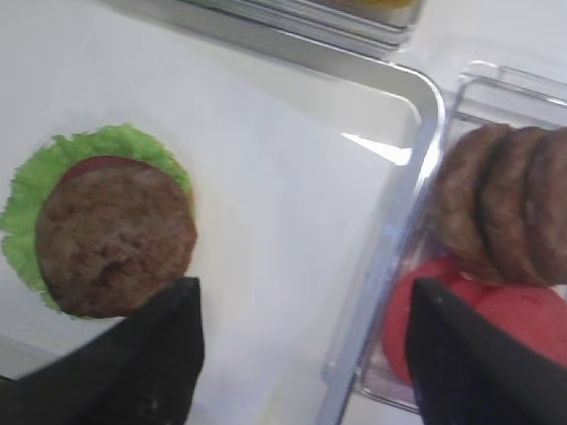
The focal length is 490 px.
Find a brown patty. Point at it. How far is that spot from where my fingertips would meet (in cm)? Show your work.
Where the fingertips would meet: pixel (305, 314), depth ≈ 12.2 cm
Brown patty: pixel (117, 234), depth ≈ 28.5 cm
Ahead = object depth − fingertip depth = 28.5 − 12.2 = 16.3 cm
Right of the fingertips ≈ -10.9 cm
Down from the fingertips ≈ -1.3 cm
Straight-line distance = √(ahead² + right² + down²) = √(16.3² + (-10.9)² + (-1.3)²) = 19.7 cm
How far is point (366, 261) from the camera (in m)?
0.317
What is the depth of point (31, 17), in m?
0.331
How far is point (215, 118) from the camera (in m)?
0.325
